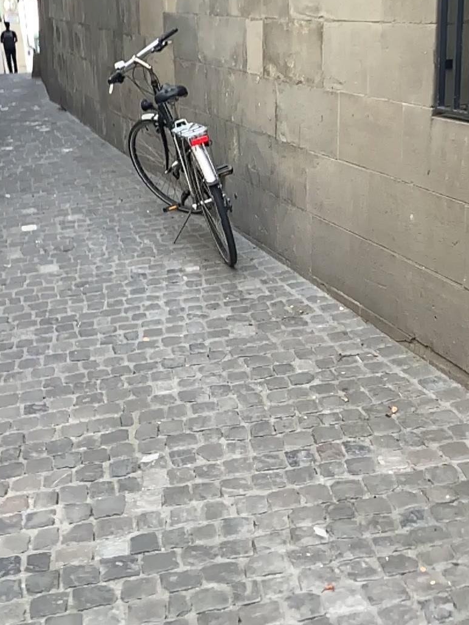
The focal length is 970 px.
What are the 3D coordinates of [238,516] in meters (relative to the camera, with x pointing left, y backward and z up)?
(-0.01, -2.80, -0.57)

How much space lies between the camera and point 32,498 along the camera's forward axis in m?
2.98

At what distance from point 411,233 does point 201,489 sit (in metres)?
1.34

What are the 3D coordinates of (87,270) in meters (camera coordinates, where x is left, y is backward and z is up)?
(0.75, -4.97, 0.21)

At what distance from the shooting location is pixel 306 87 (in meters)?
4.35

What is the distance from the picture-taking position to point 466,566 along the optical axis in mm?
2504

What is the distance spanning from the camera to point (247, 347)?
12.8 feet

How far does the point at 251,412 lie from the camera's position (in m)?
3.39

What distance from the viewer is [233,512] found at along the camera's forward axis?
282 cm

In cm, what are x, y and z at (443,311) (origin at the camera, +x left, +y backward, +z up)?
(-76, -355, 0)

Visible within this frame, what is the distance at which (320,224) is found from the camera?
441 cm

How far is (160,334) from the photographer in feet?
13.5

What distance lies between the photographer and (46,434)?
3.36 m
